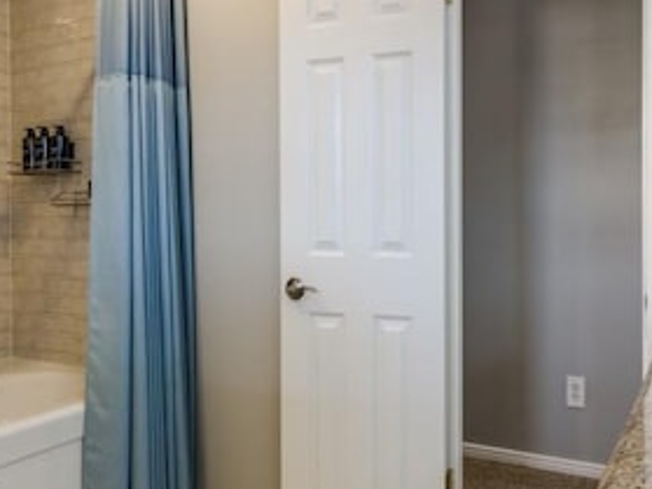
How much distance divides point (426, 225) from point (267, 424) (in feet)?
3.10

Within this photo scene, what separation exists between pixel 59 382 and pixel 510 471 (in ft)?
6.27

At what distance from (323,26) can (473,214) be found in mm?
1223

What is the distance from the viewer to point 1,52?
2.98 m

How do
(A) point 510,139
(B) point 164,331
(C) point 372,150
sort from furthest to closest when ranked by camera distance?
(A) point 510,139 > (B) point 164,331 > (C) point 372,150

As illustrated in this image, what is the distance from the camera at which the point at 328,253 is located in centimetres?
208

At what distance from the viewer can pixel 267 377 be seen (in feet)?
7.62

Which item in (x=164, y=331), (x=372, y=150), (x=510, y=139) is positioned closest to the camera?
(x=372, y=150)

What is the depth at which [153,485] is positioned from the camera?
2.29 metres

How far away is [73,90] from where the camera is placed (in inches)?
111

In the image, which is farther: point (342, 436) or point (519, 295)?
point (519, 295)

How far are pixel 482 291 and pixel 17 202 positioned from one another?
210 centimetres

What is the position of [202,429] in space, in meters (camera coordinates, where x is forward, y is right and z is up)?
(2.48, -0.44, -0.68)

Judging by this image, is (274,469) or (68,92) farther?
(68,92)

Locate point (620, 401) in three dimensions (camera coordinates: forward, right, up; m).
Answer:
(2.57, 1.23, -0.65)

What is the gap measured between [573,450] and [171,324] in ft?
5.70

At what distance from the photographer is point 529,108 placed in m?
2.72

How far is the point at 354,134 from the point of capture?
202cm

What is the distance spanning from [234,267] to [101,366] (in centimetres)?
53

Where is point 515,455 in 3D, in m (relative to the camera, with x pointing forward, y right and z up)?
(2.83, 0.86, -0.93)

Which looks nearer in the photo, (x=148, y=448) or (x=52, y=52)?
(x=148, y=448)

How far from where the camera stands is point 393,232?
198cm

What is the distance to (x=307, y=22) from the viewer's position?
6.77ft
